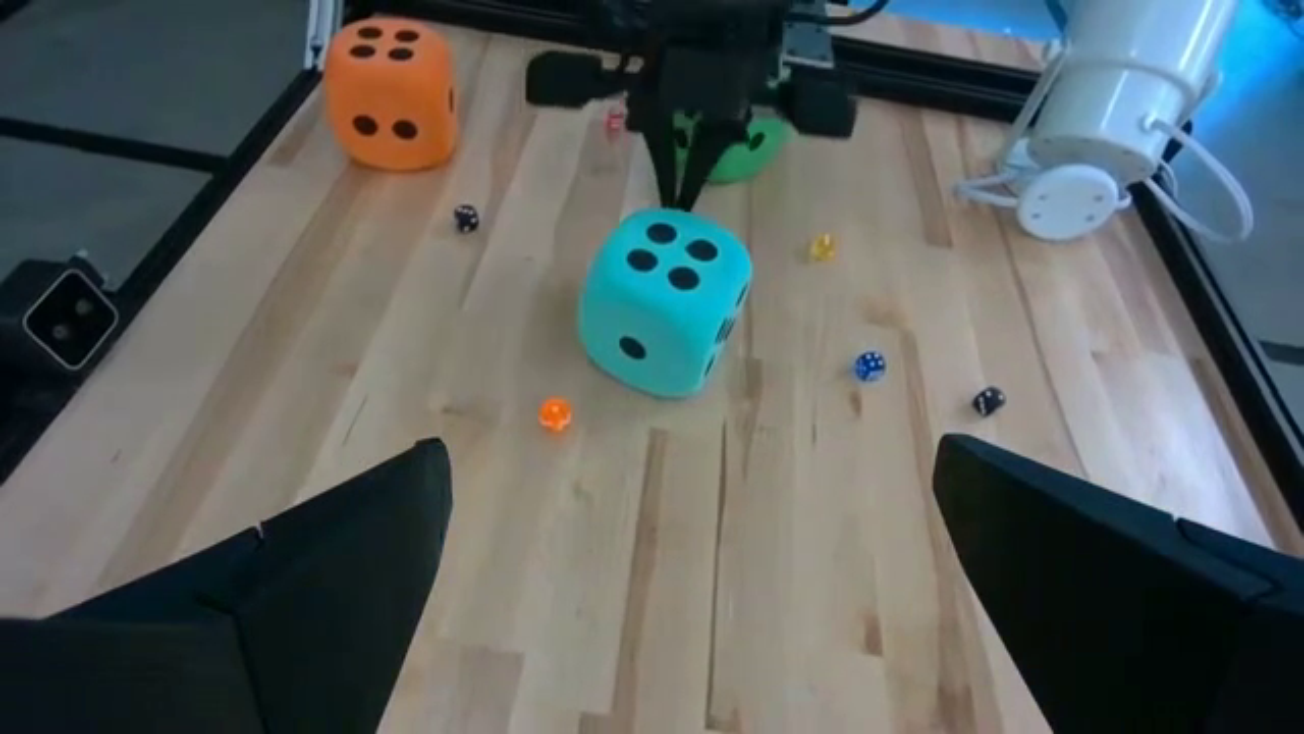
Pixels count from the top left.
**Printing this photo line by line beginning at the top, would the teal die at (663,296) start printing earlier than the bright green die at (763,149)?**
No

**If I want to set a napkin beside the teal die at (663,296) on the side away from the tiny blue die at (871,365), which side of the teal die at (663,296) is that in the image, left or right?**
Left

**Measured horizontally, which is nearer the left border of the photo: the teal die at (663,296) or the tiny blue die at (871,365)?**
The teal die

